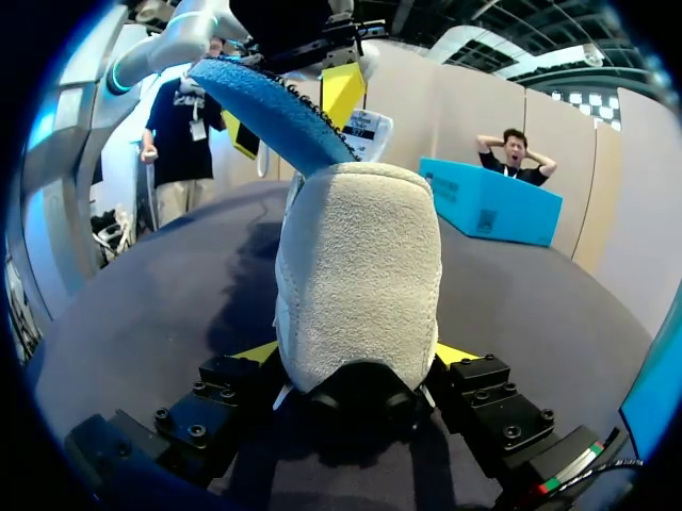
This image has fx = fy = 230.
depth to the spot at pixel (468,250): 34.4 centimeters
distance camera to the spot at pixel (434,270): 8.2 centimeters
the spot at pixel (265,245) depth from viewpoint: 29.8 centimeters
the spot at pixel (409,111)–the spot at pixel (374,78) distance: 38.1 centimeters
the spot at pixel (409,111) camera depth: 142.3 centimeters
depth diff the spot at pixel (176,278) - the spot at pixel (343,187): 12.5 centimeters
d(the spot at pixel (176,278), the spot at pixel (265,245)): 13.5 centimeters
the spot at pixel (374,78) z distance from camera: 124.9 centimeters
